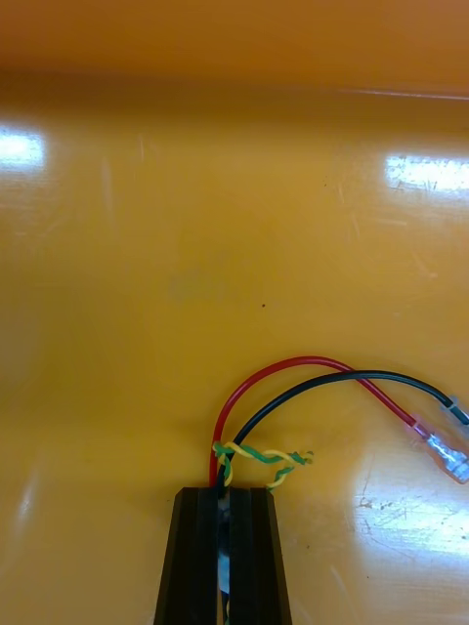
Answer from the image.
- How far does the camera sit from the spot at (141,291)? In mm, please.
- 98 millimeters
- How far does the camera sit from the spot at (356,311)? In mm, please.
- 98 millimeters
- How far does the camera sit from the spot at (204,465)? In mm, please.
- 106 millimeters
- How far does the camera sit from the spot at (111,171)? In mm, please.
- 93 millimeters
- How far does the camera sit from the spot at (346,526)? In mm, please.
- 108 millimeters
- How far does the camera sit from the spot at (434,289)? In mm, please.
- 97 millimeters
